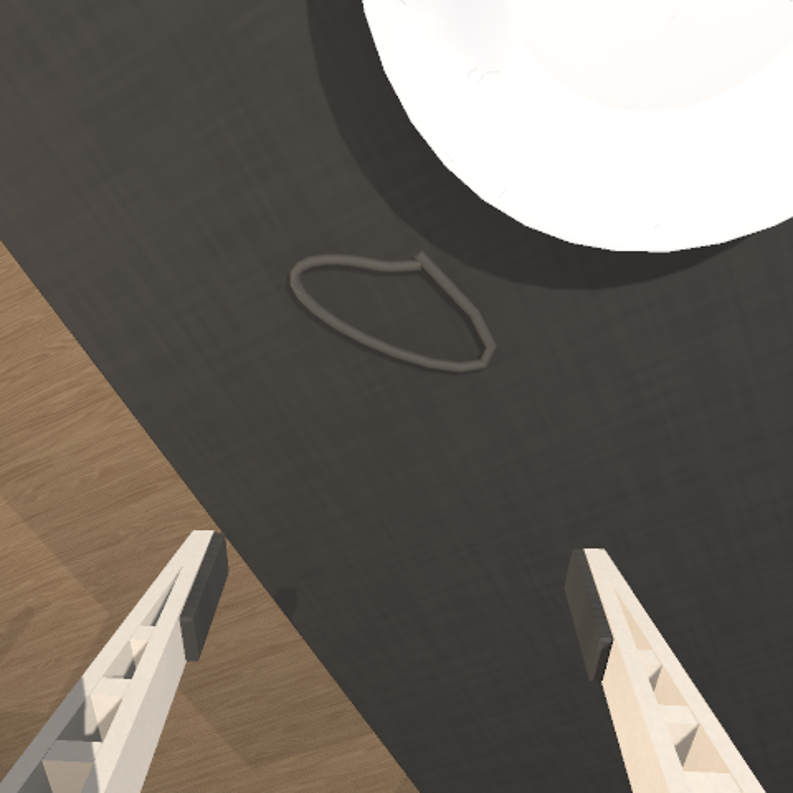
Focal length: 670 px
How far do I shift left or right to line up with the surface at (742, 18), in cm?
Right by 9.4 centimeters

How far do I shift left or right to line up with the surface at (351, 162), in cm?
Left by 1.7 centimeters

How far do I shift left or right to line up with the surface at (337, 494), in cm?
Left by 2.6 centimeters

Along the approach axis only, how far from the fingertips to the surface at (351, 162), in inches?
4.9 inches

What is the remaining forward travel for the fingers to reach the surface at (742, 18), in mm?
120 millimeters

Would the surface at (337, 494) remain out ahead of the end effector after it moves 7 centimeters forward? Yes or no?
Yes

